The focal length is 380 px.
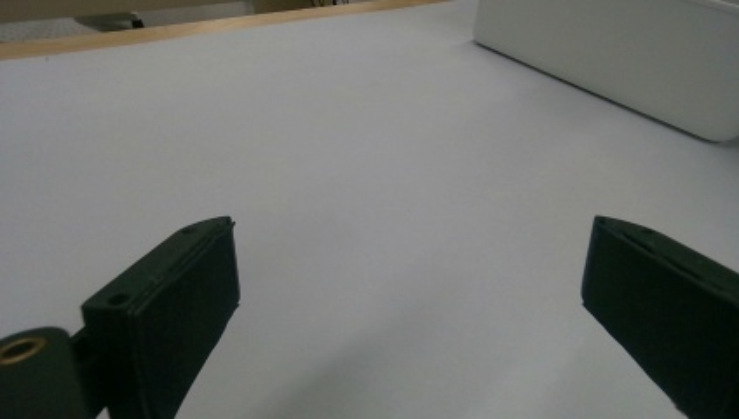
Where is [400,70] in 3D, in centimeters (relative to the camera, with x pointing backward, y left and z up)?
(-35.2, -2.8, 12.9)

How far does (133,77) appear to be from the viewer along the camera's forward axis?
0.944 feet

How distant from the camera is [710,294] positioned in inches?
2.51

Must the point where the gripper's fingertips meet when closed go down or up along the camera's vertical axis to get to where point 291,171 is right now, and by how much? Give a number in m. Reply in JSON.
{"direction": "up", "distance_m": 0.030}

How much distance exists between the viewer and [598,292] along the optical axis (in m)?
0.090

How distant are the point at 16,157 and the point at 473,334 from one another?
0.843 ft

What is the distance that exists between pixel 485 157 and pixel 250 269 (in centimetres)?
17.2

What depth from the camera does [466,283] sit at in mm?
179

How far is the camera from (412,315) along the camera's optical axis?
0.536 ft

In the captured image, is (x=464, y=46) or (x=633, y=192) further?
(x=464, y=46)

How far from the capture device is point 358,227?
0.198 m

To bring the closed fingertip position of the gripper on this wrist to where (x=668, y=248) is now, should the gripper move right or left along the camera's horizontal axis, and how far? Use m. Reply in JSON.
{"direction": "right", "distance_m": 0.050}

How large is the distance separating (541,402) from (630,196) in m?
0.171

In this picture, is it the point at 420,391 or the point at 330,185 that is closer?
the point at 420,391

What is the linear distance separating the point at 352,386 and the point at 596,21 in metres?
0.366

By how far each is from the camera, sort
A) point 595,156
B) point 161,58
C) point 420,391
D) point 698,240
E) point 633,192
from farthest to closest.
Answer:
point 161,58, point 595,156, point 633,192, point 698,240, point 420,391

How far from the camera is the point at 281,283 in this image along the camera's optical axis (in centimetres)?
16.8

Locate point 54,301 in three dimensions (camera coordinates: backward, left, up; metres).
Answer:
(-0.149, 0.125, -0.036)

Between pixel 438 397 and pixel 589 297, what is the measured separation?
0.072 metres

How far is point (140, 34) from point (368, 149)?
313 millimetres

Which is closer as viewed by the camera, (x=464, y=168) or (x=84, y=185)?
(x=84, y=185)

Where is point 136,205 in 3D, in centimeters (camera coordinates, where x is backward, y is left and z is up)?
(-19.2, 11.9, 0.2)

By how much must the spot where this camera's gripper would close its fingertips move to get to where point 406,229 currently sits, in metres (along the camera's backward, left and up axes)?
(-0.088, -0.010, -0.003)

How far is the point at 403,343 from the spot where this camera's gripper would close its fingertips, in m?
0.061

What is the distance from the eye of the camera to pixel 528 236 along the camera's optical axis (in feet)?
0.682

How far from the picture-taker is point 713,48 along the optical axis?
28.5 centimetres

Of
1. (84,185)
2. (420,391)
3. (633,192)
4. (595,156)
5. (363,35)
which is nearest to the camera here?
(420,391)
